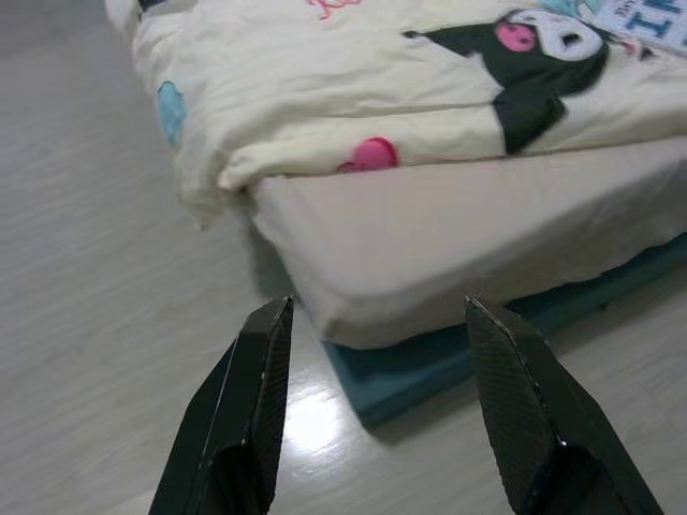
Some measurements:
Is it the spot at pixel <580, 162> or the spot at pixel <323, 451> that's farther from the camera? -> the spot at pixel <323, 451>
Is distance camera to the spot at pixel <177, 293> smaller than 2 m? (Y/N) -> Y
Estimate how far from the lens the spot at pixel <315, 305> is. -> approx. 0.438 m
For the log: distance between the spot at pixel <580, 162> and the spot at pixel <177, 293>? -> approx. 0.705 m
